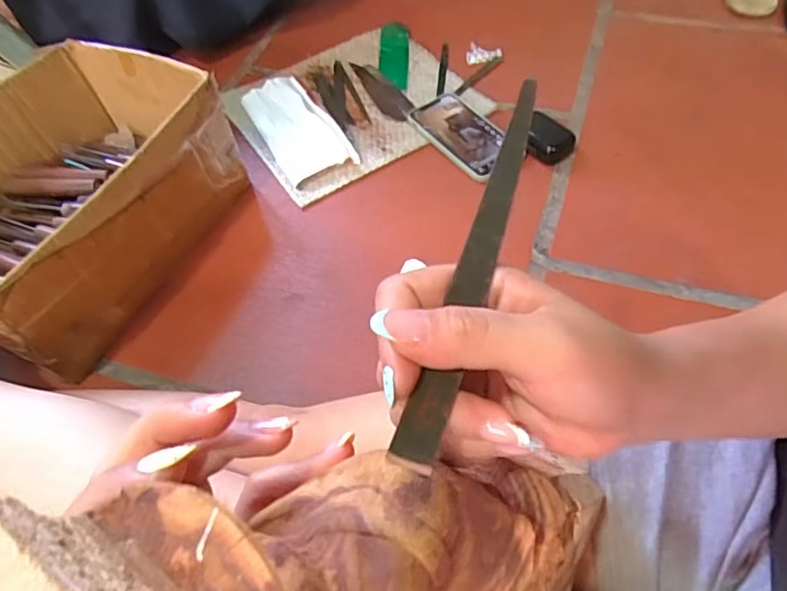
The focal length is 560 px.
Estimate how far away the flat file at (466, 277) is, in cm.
22.1
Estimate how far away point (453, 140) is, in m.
0.709
